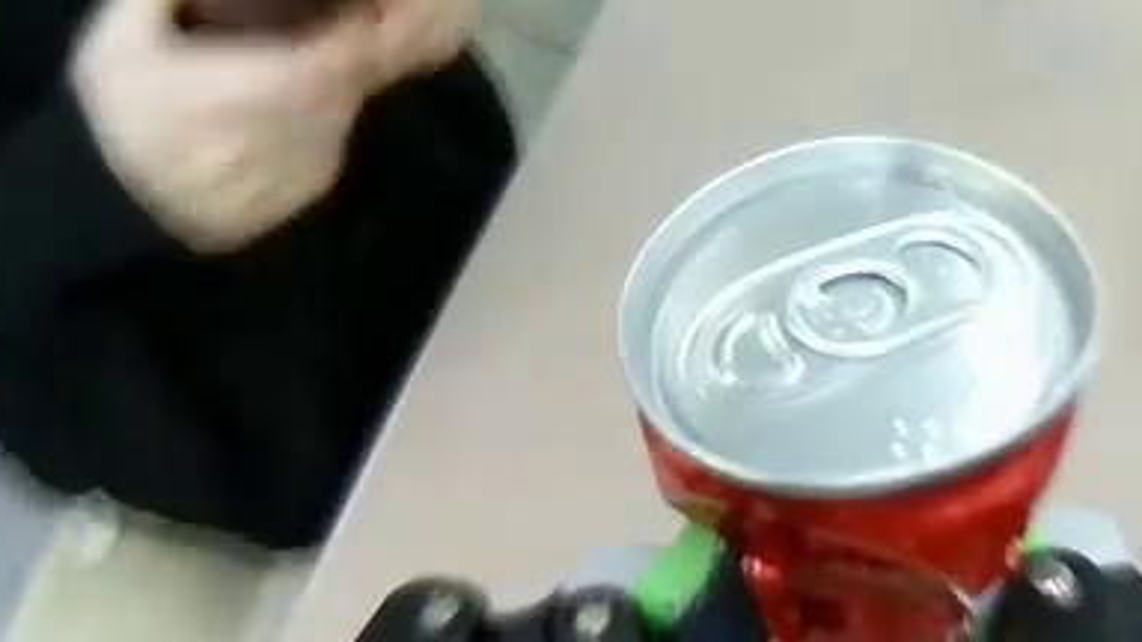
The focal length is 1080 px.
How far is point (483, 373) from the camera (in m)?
0.408
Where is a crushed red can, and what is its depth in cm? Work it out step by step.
Location: (860, 322)
Endpoints: (644, 422), (1027, 521)
Span in the image = sqrt((1027 - 644)^2 + (521 - 422)^2) = 396 px
Physical span ≈ 4.5 cm
Distance = focal length * physical span / span in the image = 1080 * 4.5 / 396 = 12.3 cm
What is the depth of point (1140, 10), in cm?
45.6
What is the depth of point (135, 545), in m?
1.360
